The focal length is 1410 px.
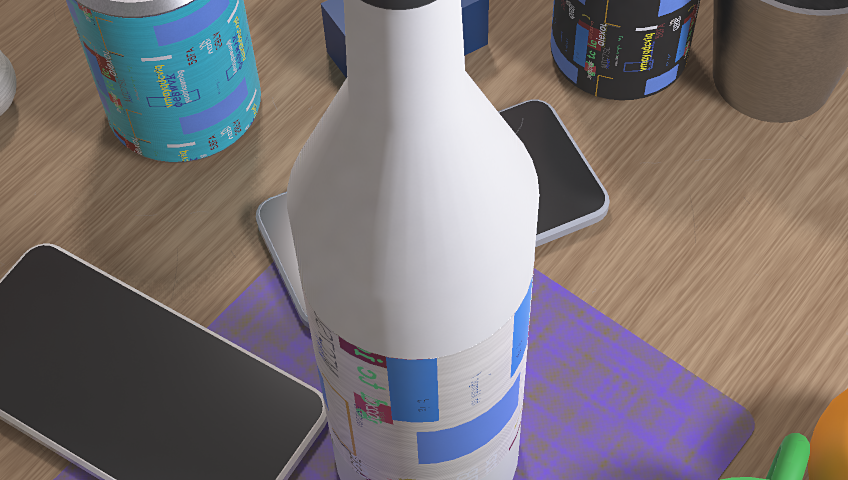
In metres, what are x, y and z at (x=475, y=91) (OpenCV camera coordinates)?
(0.014, -0.041, 0.388)

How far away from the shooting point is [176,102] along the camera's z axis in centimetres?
62.0

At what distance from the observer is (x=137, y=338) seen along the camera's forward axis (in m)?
0.602

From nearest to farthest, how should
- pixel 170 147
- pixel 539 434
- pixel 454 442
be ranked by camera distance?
pixel 454 442 → pixel 539 434 → pixel 170 147

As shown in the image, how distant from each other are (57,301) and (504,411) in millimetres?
223

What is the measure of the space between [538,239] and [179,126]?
6.65 inches

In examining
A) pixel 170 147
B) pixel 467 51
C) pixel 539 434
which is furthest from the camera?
pixel 467 51

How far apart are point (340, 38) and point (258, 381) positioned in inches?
6.83

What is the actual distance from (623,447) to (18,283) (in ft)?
0.889

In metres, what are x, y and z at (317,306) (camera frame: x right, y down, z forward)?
(-0.033, 0.021, 0.437)

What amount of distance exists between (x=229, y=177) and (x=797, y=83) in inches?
10.34

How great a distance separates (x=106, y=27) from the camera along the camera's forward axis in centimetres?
58.0

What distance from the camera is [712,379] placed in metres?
0.595

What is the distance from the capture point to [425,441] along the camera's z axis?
0.486 meters

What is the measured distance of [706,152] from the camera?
658mm

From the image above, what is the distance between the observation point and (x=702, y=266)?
625 mm

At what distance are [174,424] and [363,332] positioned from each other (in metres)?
0.182

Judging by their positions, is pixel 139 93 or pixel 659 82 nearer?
pixel 139 93

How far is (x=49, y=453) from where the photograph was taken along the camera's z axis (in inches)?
23.00

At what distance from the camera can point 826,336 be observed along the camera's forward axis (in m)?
0.605

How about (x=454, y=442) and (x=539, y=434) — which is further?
(x=539, y=434)

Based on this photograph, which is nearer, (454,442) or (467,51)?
(454,442)

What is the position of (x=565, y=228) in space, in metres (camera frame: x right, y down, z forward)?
(0.063, -0.005, 0.628)
